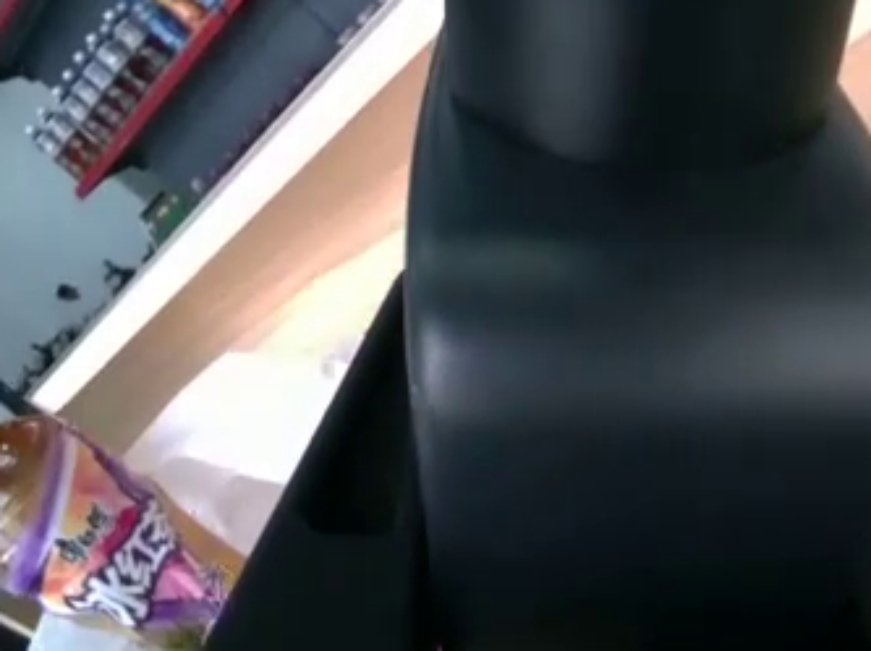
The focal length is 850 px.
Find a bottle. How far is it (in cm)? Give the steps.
Location: (58, 529)
Edge pixels: (13, 591), (87, 444)
Size in pixels = sqrt((87 - 13)**2 + (591 - 444)**2) = 165 px
True size ~ 5.6 cm
Depth = focal length * true size / size in pixels = 850 * 5.6 / 165 = 28.8 cm
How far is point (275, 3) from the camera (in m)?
1.725
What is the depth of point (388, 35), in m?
0.331
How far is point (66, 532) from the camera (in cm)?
29.8
